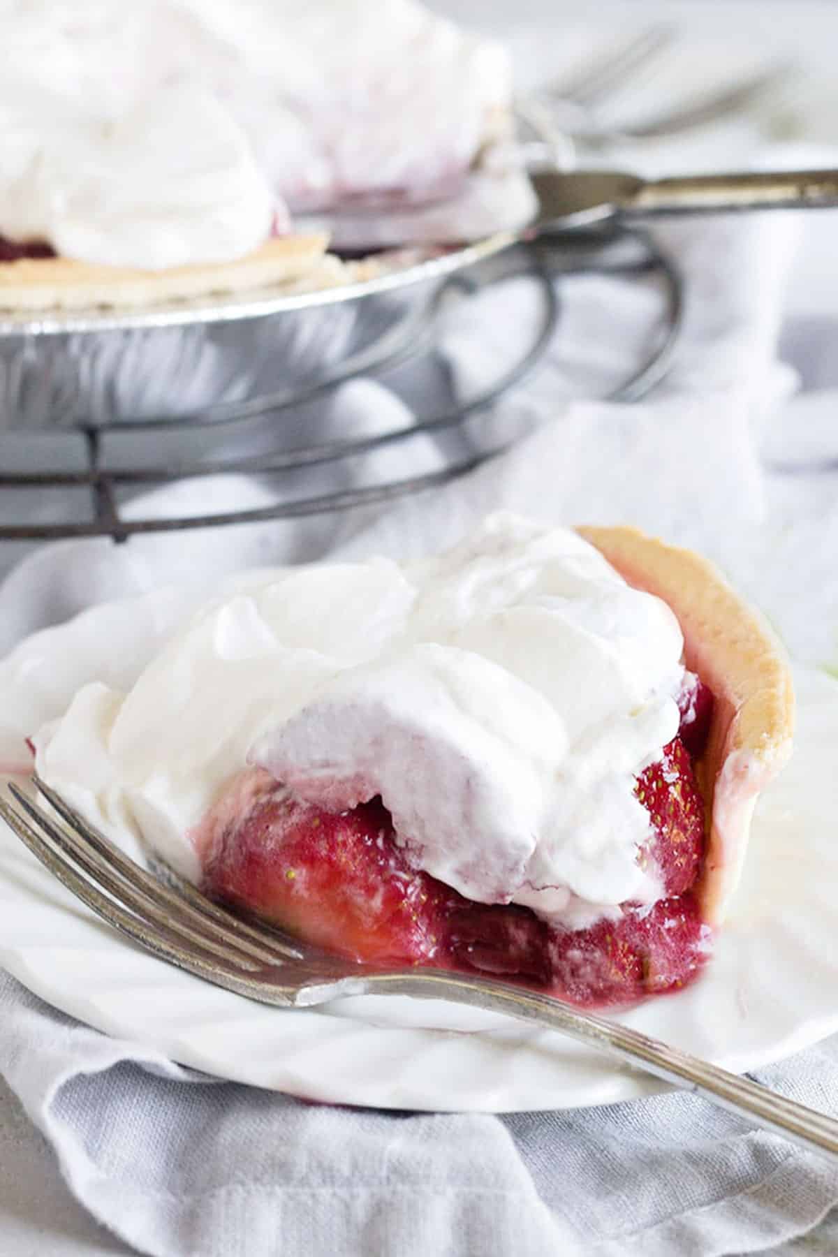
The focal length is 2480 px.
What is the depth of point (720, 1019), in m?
0.346
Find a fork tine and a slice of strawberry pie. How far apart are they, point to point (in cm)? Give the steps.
Fork tine: at (147, 900), depth ≈ 36.2 cm
Slice of strawberry pie: at (459, 753), depth ≈ 35.0 cm
Offset across the image ≈ 5.0 cm
Depth offset = 36.2 - 35.0 = 1.2 cm
Distance = sqrt(offset across the image^2 + depth offset^2) = sqrt(5.0^2 + 1.2^2) = 5.1 cm
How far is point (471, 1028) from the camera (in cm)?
35.0
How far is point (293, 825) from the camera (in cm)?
36.3
